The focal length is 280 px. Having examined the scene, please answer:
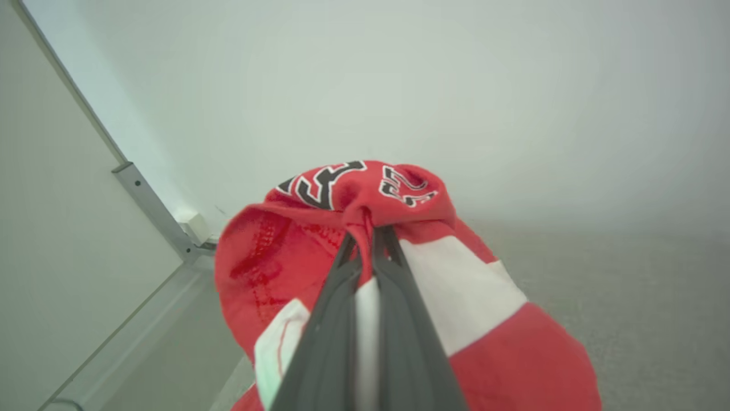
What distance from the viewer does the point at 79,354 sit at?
1.858ft

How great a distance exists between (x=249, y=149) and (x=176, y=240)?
35.7 cm

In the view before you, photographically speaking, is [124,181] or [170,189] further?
[170,189]

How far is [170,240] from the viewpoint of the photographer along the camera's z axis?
0.727 meters

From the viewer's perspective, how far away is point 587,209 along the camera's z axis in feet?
1.419

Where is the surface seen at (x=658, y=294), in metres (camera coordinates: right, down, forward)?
(0.264, 0.069, 0.236)

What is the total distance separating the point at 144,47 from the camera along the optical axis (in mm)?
526

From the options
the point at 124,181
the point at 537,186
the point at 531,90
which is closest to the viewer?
the point at 531,90

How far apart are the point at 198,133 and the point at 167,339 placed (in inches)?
20.35

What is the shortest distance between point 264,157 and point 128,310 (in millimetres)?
506

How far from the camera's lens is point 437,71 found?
1.273 feet

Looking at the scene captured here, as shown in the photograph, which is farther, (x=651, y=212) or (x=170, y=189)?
(x=170, y=189)

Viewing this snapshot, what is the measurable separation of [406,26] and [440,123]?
141 mm

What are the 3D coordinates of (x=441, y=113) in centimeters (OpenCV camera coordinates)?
(11.6, -16.0, 42.1)

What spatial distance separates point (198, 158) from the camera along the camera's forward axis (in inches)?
26.21

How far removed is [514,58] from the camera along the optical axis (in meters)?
0.350

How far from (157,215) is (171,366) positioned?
0.361 m

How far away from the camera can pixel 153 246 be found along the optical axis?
2.286ft

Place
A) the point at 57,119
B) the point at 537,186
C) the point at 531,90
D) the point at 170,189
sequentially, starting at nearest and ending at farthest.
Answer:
1. the point at 531,90
2. the point at 537,186
3. the point at 57,119
4. the point at 170,189

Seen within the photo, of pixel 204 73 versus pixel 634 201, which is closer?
pixel 634 201

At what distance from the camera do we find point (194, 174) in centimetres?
71.2

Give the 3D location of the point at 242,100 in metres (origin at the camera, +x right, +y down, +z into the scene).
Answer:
(-0.233, -0.226, 0.526)

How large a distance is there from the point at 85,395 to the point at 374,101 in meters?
0.862
